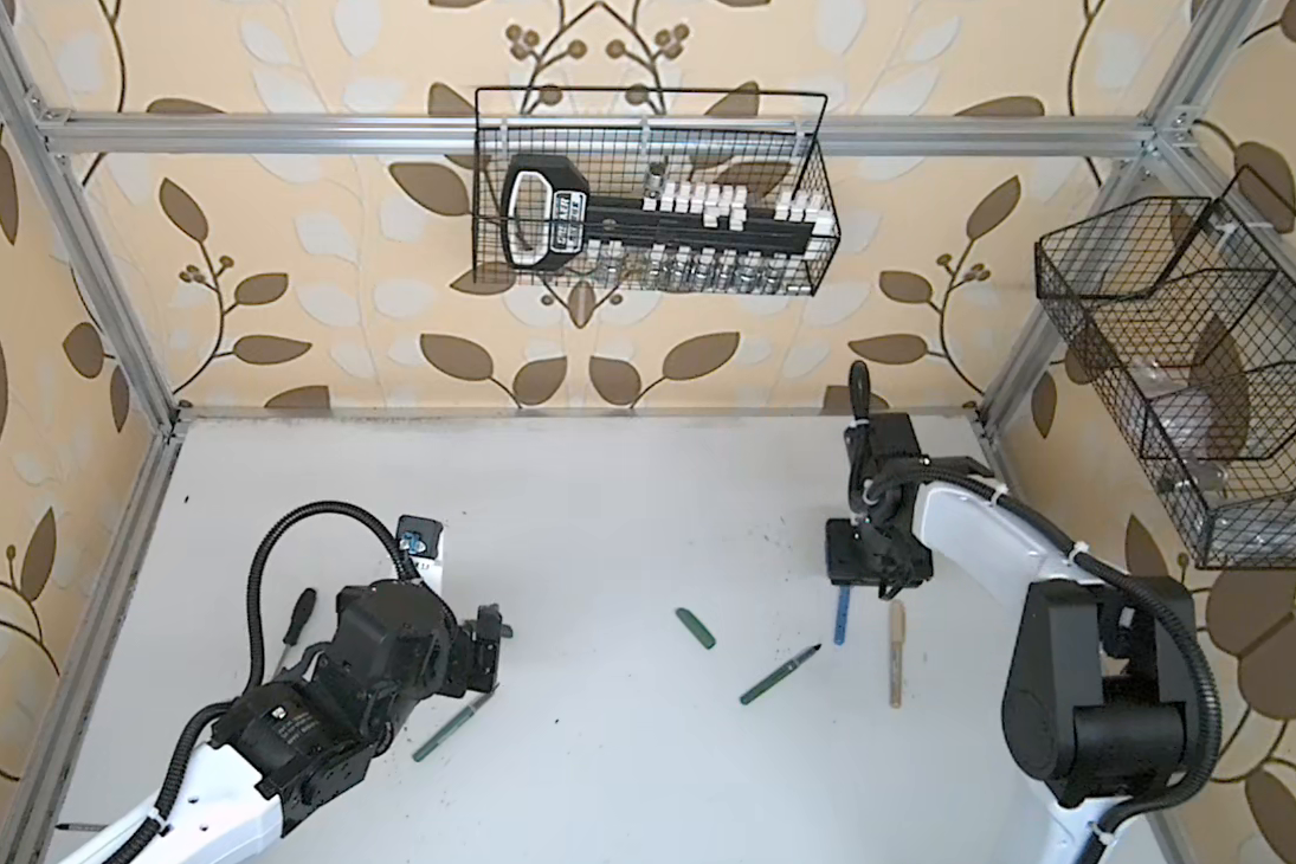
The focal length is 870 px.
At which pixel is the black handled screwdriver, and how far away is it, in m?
(292, 631), 0.998 m
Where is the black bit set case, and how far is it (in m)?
(670, 234), 0.846 m
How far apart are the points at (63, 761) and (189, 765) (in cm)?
52.7
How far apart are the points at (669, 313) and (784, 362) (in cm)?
18.9
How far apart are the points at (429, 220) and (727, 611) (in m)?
0.574
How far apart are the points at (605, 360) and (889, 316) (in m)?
0.370
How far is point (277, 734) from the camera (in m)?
0.545
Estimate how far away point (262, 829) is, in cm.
51.4
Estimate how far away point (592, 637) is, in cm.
100.6
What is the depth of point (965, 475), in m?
0.714
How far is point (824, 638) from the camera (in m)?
0.992
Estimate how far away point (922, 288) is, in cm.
109.9
